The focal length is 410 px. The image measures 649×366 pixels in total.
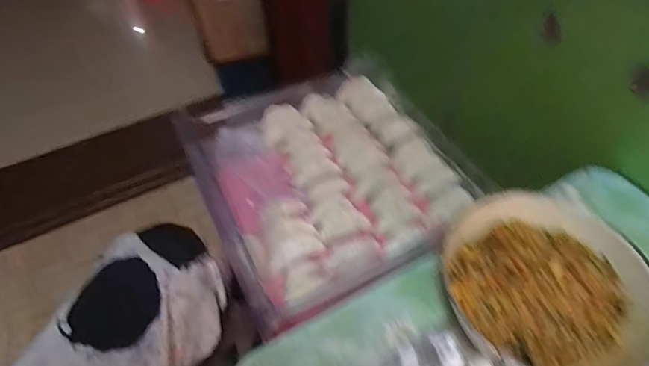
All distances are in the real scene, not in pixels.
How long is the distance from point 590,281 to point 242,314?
1.404 feet

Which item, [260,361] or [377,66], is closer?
[260,361]

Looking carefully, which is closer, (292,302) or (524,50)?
(292,302)

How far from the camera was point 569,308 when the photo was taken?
0.428m

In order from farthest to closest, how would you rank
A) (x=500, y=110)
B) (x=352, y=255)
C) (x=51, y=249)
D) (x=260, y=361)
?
1. (x=51, y=249)
2. (x=500, y=110)
3. (x=352, y=255)
4. (x=260, y=361)

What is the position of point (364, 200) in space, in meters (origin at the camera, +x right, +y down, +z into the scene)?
(0.060, 0.026, 0.619)

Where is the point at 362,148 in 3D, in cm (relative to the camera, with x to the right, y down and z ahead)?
(6.3, -5.8, 69.1)

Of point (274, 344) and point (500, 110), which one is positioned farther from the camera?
point (500, 110)

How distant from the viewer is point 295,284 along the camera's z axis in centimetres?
50.9

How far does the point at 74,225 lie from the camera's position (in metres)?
1.210

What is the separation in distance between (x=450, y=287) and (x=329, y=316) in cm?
14.2

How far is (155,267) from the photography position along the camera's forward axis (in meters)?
0.401

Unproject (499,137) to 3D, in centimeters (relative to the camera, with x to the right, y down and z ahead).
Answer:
(32.4, -8.5, 76.5)

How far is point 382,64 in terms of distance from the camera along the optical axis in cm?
74.8

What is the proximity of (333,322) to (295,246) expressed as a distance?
0.397ft

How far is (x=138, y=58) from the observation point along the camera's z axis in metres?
1.577

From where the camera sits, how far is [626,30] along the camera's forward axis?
0.621 meters

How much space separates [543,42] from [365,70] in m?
0.294

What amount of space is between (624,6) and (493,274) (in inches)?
18.55

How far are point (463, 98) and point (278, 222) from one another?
1.360 ft

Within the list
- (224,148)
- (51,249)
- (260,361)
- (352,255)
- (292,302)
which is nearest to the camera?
(260,361)

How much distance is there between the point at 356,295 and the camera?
492 mm

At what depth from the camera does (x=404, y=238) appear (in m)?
0.553
